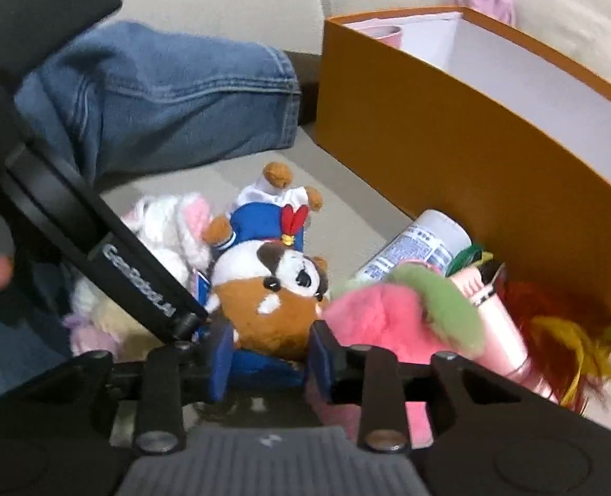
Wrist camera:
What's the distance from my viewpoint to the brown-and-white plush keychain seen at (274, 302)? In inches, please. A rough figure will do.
7in

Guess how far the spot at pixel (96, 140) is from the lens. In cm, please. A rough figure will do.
24cm

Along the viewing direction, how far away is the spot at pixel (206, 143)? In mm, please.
302mm

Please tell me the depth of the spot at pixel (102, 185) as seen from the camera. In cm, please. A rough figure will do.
30cm

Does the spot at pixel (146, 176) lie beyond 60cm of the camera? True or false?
False

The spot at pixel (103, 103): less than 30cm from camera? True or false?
True

